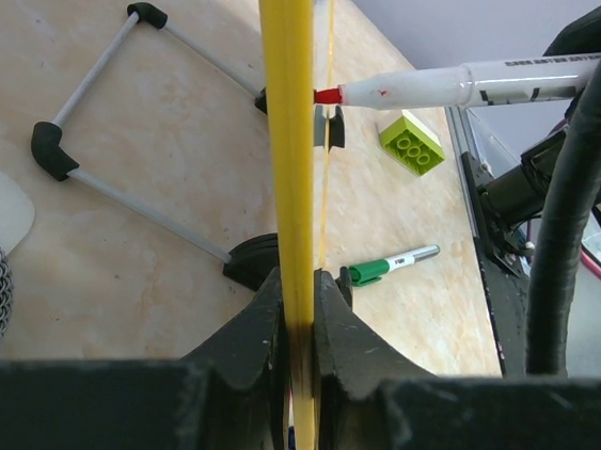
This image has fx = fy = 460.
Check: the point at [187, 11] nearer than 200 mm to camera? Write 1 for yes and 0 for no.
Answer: 0
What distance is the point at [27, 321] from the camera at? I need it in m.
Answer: ~0.156 m
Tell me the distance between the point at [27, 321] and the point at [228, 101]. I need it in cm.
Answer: ~19.7 cm
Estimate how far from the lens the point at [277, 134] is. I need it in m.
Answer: ~0.070 m
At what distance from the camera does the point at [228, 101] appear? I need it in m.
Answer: ~0.309 m
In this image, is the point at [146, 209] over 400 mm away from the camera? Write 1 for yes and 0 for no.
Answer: 0
